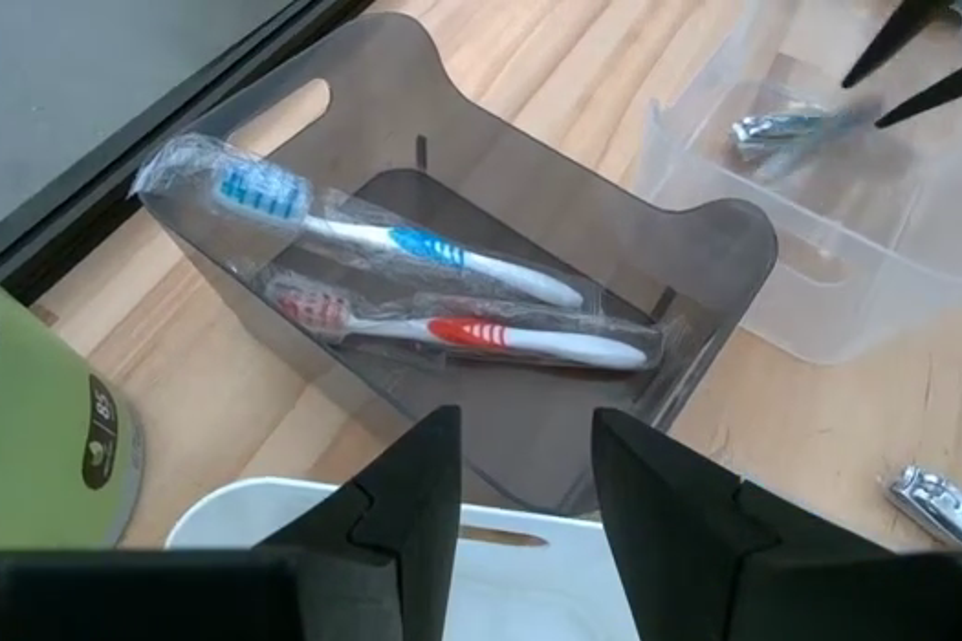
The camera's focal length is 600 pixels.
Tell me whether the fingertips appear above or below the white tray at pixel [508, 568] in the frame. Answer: above
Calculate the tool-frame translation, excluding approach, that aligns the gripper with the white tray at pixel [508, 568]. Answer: right by 0.1 centimetres; down by 8.7 centimetres
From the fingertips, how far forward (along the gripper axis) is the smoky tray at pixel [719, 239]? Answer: 12.4 centimetres
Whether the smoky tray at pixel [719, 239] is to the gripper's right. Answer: yes
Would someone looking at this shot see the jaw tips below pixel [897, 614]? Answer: no
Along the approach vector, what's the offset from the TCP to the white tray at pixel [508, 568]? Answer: 6.4 centimetres
